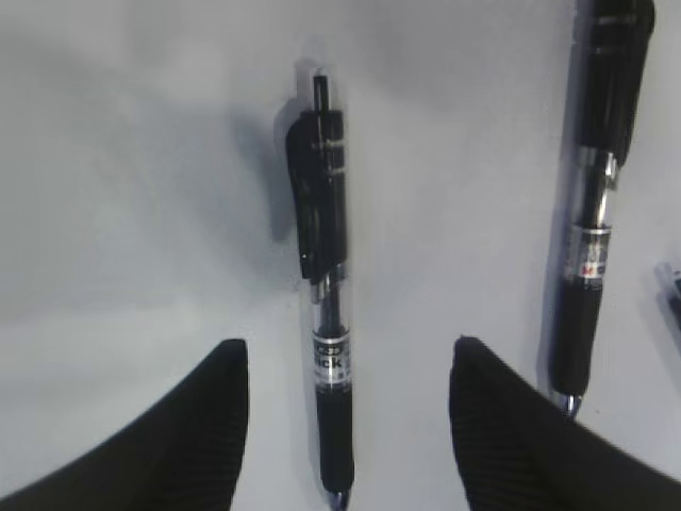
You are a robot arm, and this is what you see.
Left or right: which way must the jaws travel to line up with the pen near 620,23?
right
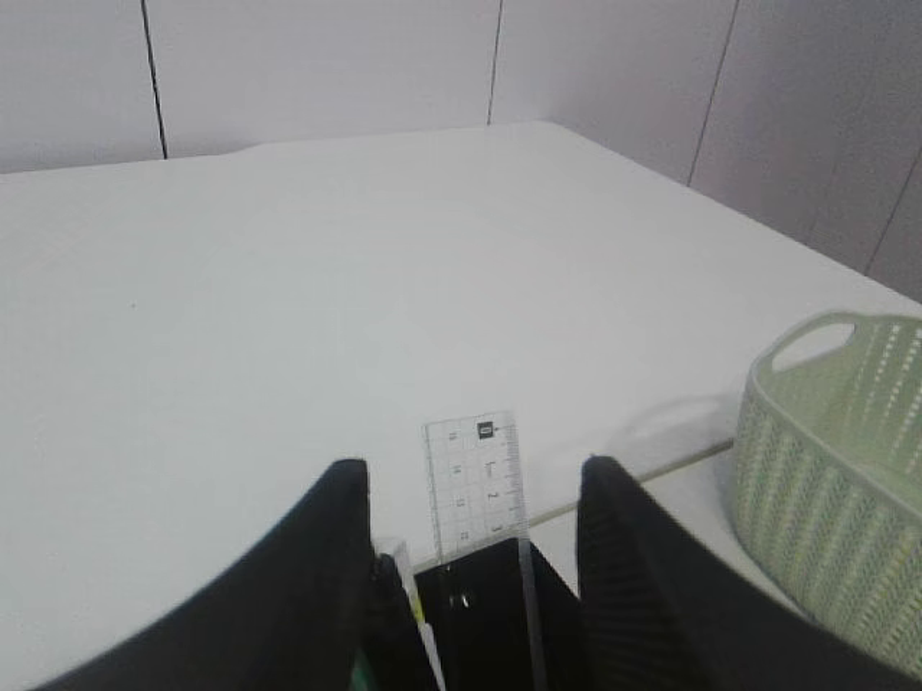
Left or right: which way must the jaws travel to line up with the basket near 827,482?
right
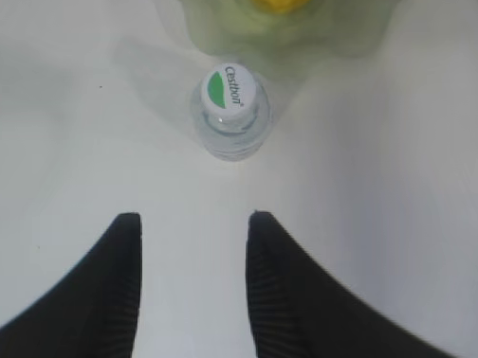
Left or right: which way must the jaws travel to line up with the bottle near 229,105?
right
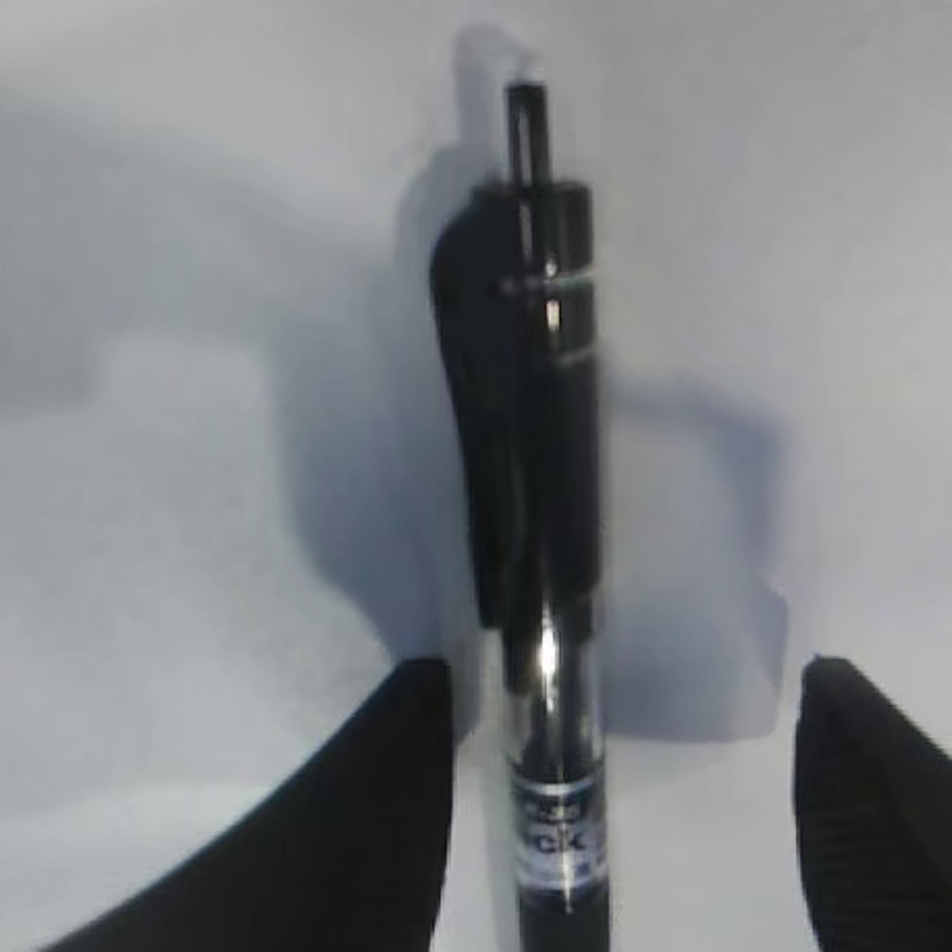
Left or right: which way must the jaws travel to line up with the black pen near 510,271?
left
